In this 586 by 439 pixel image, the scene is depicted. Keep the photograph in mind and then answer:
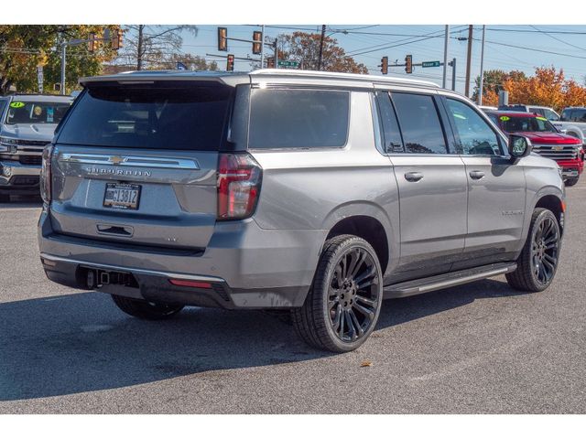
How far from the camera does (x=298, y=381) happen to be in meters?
5.12

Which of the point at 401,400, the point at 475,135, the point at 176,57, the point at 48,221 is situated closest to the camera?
the point at 401,400

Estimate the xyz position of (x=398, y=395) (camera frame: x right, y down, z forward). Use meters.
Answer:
(0.61, 1.01, 4.87)

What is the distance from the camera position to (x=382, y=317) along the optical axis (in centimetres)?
694

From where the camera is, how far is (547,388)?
5035mm

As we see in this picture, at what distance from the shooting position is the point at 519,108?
1224 inches

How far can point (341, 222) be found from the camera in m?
5.83

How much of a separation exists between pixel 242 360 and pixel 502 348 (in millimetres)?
1845

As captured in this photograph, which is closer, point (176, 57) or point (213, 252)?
point (213, 252)

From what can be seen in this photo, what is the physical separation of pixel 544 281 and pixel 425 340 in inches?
95.0

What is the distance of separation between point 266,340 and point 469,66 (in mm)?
47232

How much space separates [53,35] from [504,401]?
39405 millimetres

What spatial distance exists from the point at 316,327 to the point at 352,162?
115cm

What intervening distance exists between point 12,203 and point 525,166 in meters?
10.9

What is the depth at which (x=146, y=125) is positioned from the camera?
17.7 ft

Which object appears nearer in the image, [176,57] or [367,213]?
[367,213]

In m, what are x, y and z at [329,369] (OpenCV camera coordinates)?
(0.23, 0.96, 5.39)

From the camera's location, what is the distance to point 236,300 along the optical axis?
5094 mm

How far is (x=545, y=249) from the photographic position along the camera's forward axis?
812cm

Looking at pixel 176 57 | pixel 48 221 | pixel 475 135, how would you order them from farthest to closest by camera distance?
pixel 176 57 → pixel 475 135 → pixel 48 221

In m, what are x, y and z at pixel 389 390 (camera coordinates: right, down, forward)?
(0.57, 1.00, 4.97)

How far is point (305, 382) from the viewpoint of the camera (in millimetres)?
5102
